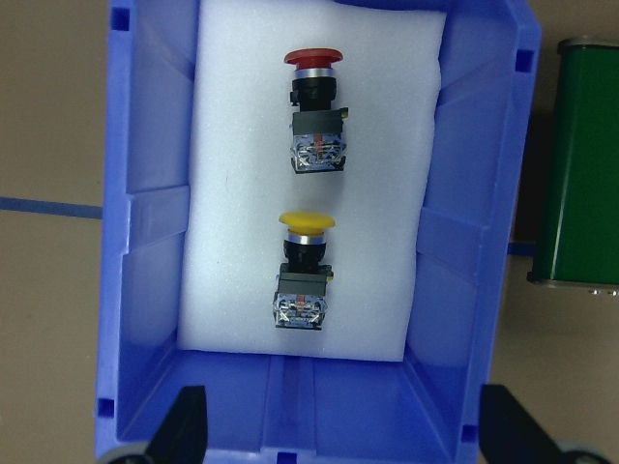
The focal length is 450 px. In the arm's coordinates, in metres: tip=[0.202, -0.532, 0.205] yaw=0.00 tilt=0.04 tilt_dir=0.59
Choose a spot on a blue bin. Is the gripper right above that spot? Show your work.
Blue bin: at (145, 291)
Spot straight below the gripper: (324, 298)
Gap right in the picture ≈ -0.106 m
Gap up in the picture ≈ 0.018 m
Picture right, in the arm's axes = (cos(yaw), sin(yaw)) = (cos(0.00), sin(0.00)) = (1.000, 0.000)
Picture up, in the arm's axes = (-sin(yaw), cos(yaw)) = (0.000, 1.000)
Move = gap right × picture right + gap up × picture up = -0.106 × (1.000, 0.000) + 0.018 × (0.000, 1.000) = (-0.106, 0.018) m
Target = tip + move = (0.202, -0.532) + (-0.106, 0.018) = (0.096, -0.514) m
Length of the move = √((-0.106)² + 0.018²) = 0.108 m
Lined up (within 0.02 m)? 0.108 ≥ 0.02, so no
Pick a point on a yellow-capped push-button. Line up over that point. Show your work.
Yellow-capped push-button: at (305, 274)
Spot straight below the gripper: (324, 298)
Gap right in the picture ≈ -0.013 m
Gap up in the picture ≈ 0.018 m
Picture right, in the arm's axes = (cos(yaw), sin(yaw)) = (cos(0.00), sin(0.00)) = (1.000, 0.000)
Picture up, in the arm's axes = (-sin(yaw), cos(yaw)) = (0.000, 1.000)
Move = gap right × picture right + gap up × picture up = -0.013 × (1.000, 0.000) + 0.018 × (0.000, 1.000) = (-0.013, 0.018) m
Target = tip + move = (0.202, -0.532) + (-0.013, 0.018) = (0.189, -0.514) m
Length of the move = √((-0.013)² + 0.018²) = 0.022 m
Lined up before the move (within 0.02 m)? 0.022 ≥ 0.02, so no
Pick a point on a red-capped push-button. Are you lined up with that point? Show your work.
Red-capped push-button: at (315, 108)
Spot straight below the gripper: (324, 298)
Gap right in the picture ≈ -0.004 m
Gap up in the picture ≈ 0.127 m
Picture right, in the arm's axes = (cos(yaw), sin(yaw)) = (cos(0.00), sin(0.00)) = (1.000, 0.000)
Picture up, in the arm's axes = (-sin(yaw), cos(yaw)) = (0.000, 1.000)
Move = gap right × picture right + gap up × picture up = -0.004 × (1.000, 0.000) + 0.127 × (0.000, 1.000) = (-0.004, 0.127) m
Target = tip + move = (0.202, -0.532) + (-0.004, 0.127) = (0.198, -0.405) m
Length of the move = √((-0.004)² + 0.127²) = 0.127 m
Lined up (within 0.02 m)? 0.127 ≥ 0.02, so no
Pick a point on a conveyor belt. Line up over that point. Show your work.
Conveyor belt: at (580, 146)
Spot straight below the gripper: (324, 298)
Gap right in the picture ≈ 0.165 m
Gap up in the picture ≈ 0.098 m
Picture right, in the arm's axes = (cos(yaw), sin(yaw)) = (cos(0.00), sin(0.00)) = (1.000, 0.000)
Picture up, in the arm's axes = (-sin(yaw), cos(yaw)) = (0.000, 1.000)
Move = gap right × picture right + gap up × picture up = 0.165 × (1.000, 0.000) + 0.098 × (0.000, 1.000) = (0.165, 0.098) m
Target = tip + move = (0.202, -0.532) + (0.165, 0.098) = (0.367, -0.434) m
Length of the move = √(0.165² + 0.098²) = 0.192 m
Lined up before the move (within 0.02 m)? 0.192 ≥ 0.02, so no
